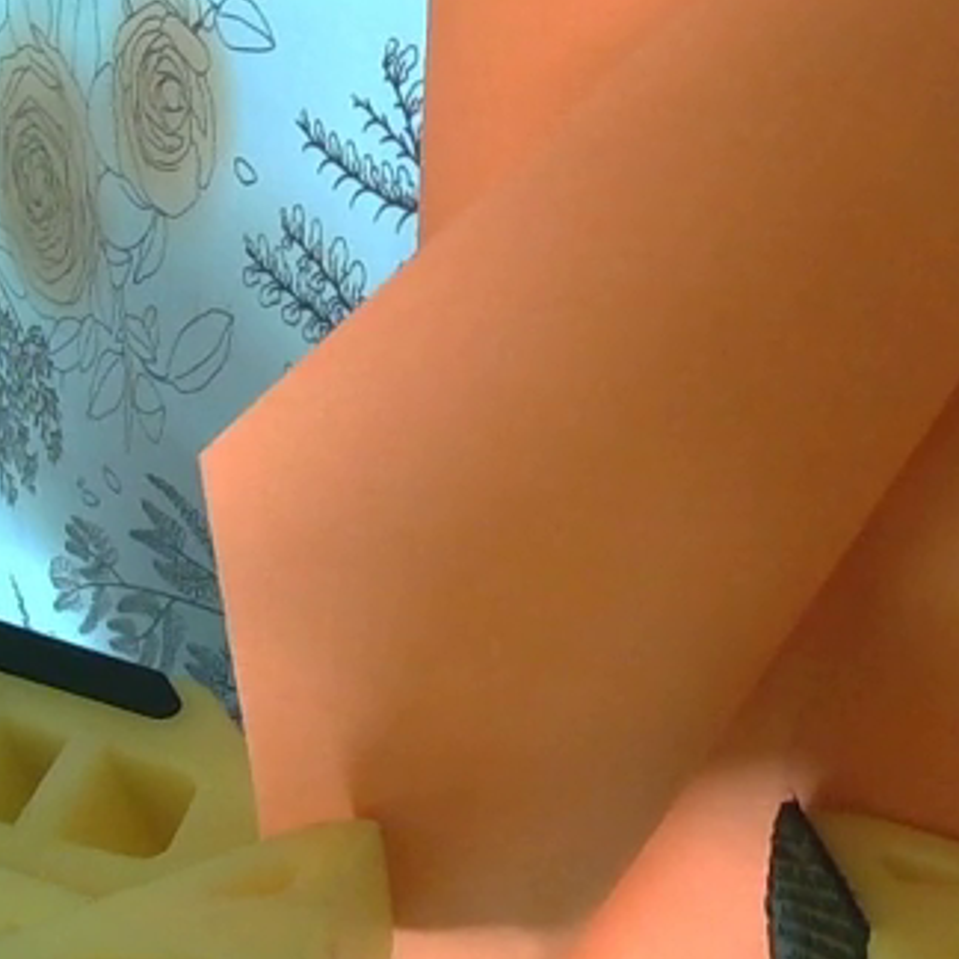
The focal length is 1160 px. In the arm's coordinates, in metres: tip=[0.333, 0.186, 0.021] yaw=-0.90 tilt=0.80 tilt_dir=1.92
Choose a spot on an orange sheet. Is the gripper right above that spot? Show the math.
Orange sheet: pixel (531, 516)
Spot straight below the gripper: (591, 865)
Gap right in the picture: about 0.003 m
Gap up in the picture: about 0.032 m
Picture right, in the arm's axes = (cos(yaw), sin(yaw)) = (cos(-0.90), sin(-0.90)) = (0.622, -0.783)
Picture up, in the arm's axes = (-sin(yaw), cos(yaw)) = (0.783, 0.622)
Move = gap right * picture right + gap up * picture up = 0.003 * (0.622, -0.783) + 0.032 * (0.783, 0.622) = (0.027, 0.018) m
New position = tip + move = (0.333, 0.186) + (0.027, 0.018) = (0.360, 0.204) m
Length of the move = sqrt(0.027^2 + 0.018^2) = 0.032 m
Lined up (within 0.02 m)? 0.032 >= 0.02, so no
